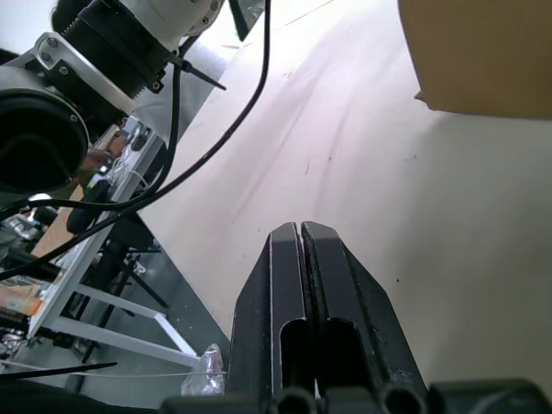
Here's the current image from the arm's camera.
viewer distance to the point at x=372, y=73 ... 0.260 m.
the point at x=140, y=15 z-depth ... 0.206 m.
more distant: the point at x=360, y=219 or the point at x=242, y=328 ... The point at x=360, y=219.
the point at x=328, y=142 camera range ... 0.257 m.
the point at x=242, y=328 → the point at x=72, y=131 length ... 0.189 m.
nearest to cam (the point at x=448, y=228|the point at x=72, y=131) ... The point at x=448, y=228.
